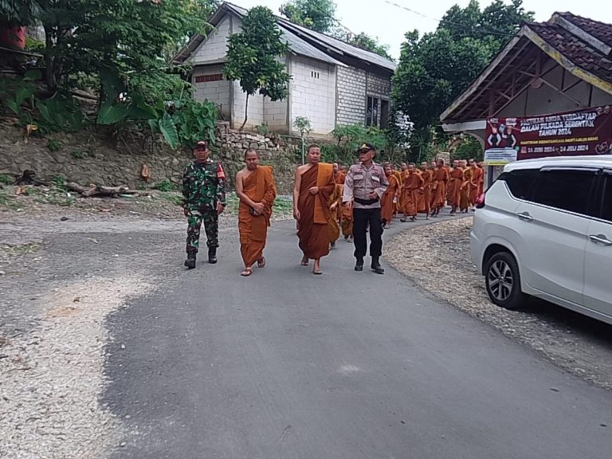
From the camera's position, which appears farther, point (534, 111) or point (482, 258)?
point (534, 111)

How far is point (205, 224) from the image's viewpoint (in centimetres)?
821

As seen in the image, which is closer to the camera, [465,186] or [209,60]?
[465,186]

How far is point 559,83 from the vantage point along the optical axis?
1211 centimetres

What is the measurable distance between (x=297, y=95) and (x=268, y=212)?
1585cm

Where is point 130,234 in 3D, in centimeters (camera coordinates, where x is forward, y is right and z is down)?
(1074, -334, 10)

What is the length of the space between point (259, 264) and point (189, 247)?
3.41 feet

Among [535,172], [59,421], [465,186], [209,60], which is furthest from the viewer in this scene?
[209,60]

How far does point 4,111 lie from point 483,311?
1408 centimetres

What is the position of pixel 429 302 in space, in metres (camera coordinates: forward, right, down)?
(6.71, 1.46, 0.86)

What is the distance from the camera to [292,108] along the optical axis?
2271 cm

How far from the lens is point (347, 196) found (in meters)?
8.09

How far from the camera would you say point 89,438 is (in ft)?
10.7

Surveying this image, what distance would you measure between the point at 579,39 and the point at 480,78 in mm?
2158

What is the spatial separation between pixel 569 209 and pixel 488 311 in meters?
1.48

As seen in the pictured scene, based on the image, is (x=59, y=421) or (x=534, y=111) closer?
(x=59, y=421)

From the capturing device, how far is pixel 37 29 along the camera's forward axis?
20407 millimetres

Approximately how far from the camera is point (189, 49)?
78.6ft

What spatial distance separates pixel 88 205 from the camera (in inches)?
533

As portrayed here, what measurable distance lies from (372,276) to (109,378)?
460cm

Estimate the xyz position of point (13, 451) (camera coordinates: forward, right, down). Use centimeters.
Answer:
(311, -161, 122)

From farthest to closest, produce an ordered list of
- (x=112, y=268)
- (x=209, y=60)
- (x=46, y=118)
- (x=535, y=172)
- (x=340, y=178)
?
(x=209, y=60) > (x=46, y=118) > (x=340, y=178) > (x=112, y=268) > (x=535, y=172)

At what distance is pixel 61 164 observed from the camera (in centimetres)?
1524
